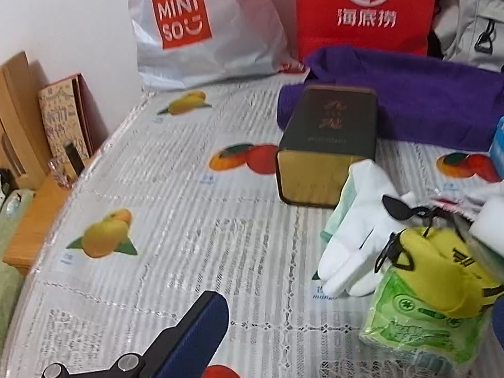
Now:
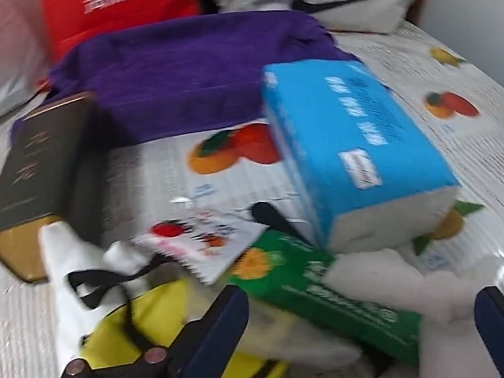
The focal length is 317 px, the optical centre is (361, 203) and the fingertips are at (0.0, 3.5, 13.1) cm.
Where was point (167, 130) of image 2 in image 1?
[420, 138]
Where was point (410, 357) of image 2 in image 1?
out of view
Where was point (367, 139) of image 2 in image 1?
out of view
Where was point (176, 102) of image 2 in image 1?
[434, 120]
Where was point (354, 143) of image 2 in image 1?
out of view
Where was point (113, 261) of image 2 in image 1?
[409, 201]
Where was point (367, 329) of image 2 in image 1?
out of view
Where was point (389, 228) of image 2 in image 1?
out of view
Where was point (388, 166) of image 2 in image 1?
out of view
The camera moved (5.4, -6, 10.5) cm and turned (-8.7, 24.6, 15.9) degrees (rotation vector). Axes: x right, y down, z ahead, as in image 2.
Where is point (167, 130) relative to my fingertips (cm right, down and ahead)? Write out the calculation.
Match in image 1: (420, 138)
Lens distortion: too large to triangulate
Depth ≈ 22.8 cm
Right of the camera ≈ -16.5 cm
Down from the camera ≈ -6.3 cm
Offset = (right, down, depth) - fingertips = (-16.5, -6.3, 22.8) - (0.0, 3.5, 13.1) = (-16.5, -9.8, 9.7) cm
Between the fingers? no
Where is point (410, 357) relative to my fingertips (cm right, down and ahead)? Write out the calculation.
Match in image 1: out of view, so can't triangulate
Depth ≈ 14.6 cm
Right of the camera ≈ 2.5 cm
Down from the camera ≈ 7.7 cm
Offset = (right, down, depth) - fingertips = (2.5, 7.7, 14.6) - (0.0, 3.5, 13.1) = (2.5, 4.2, 1.5) cm
Between the fingers? no
